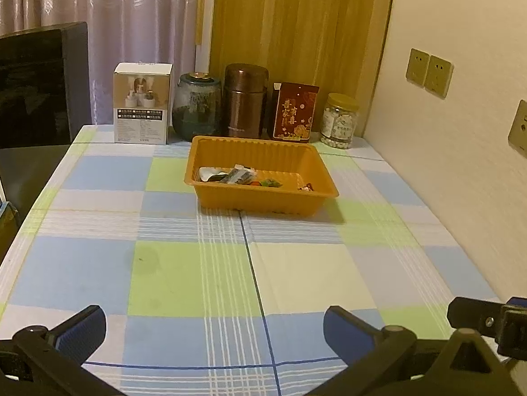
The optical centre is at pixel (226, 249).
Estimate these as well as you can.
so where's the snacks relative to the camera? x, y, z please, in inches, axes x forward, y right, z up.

[24.3, 2.2, 3.6]

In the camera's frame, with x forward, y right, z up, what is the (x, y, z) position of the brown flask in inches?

[31.0, 3.0, 12.4]

